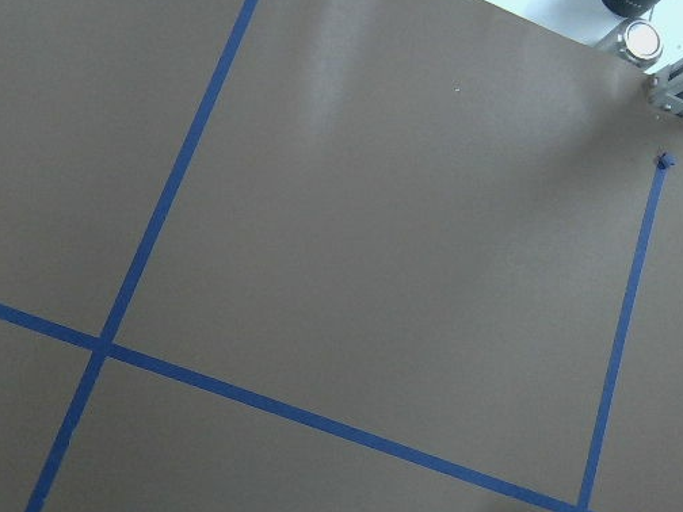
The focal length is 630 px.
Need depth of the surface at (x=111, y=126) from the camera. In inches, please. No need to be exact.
19 inches
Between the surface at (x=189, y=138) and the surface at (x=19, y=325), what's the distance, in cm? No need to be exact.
19 centimeters
